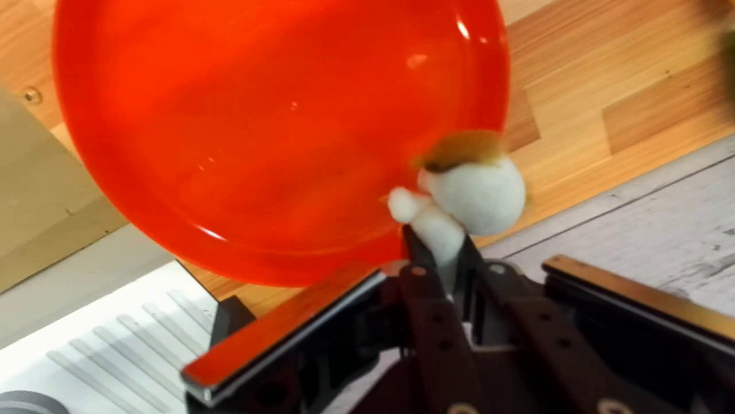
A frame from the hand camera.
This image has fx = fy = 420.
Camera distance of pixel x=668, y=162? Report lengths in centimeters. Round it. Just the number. 23
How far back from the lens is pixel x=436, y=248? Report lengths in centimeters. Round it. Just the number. 15
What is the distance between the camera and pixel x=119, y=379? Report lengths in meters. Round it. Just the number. 0.28
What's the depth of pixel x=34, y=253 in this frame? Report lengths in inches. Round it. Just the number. 13
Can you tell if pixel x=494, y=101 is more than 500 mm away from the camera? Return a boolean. False
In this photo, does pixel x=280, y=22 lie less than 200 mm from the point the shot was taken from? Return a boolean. True
